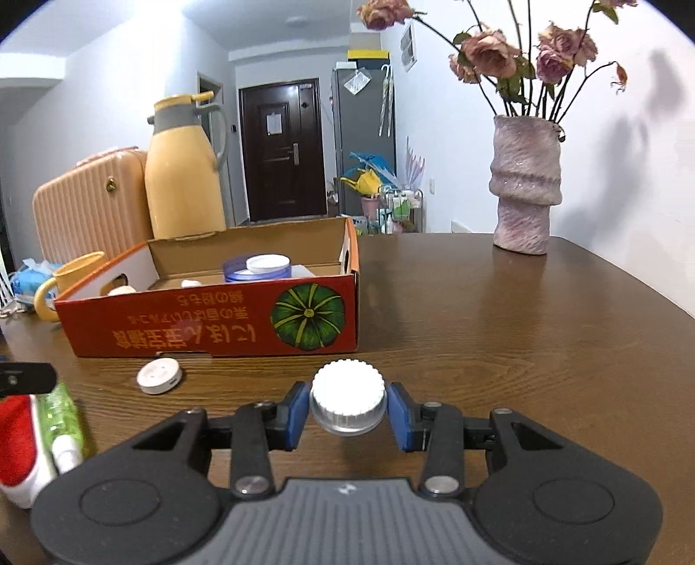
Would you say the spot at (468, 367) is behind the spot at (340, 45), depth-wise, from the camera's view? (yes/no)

no

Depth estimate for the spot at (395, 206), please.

About 1.88 m.

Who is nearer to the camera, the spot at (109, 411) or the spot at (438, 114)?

It looks like the spot at (109, 411) is nearer.

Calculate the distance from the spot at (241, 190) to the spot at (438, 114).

My estimate is 3.55 m.

